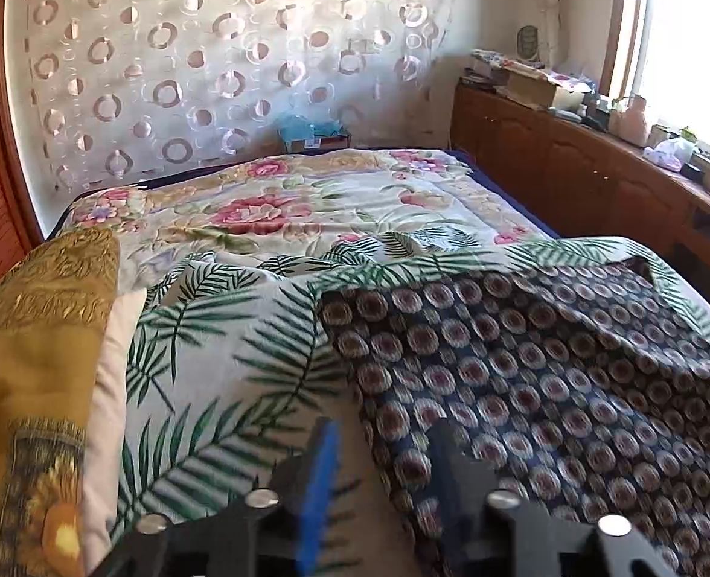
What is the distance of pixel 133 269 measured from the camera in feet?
2.35

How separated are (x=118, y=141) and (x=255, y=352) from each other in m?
1.84

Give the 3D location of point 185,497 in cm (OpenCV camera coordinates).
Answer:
(-8.2, 9.4, 14.3)

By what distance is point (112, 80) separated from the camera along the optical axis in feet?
4.21

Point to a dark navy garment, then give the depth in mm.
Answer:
(573, 385), 168 mm

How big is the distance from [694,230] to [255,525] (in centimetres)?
138.9

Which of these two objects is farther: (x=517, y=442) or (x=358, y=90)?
(x=358, y=90)

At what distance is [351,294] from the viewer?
0.20 metres

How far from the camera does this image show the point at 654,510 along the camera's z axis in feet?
0.36

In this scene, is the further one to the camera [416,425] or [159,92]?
[159,92]

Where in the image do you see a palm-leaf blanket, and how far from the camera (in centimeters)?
[211,367], 20.6 centimeters

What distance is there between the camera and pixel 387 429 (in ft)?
0.48

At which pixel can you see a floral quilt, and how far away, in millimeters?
[284, 204], 962 millimeters

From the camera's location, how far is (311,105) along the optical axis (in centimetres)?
172.0

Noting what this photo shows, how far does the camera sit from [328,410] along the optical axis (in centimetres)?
18.4

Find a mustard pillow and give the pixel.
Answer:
(18,385)

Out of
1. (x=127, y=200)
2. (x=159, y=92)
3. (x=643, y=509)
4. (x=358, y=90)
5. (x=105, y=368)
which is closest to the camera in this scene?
(x=643, y=509)

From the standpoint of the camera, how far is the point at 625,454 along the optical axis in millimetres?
134

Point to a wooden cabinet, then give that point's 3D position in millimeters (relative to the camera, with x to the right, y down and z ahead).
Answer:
(573, 162), at (869, -547, 1283)

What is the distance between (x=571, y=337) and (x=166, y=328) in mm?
254

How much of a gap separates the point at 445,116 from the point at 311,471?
2.18 m

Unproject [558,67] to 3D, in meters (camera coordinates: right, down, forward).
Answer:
(1.017, -1.212, 1.506)
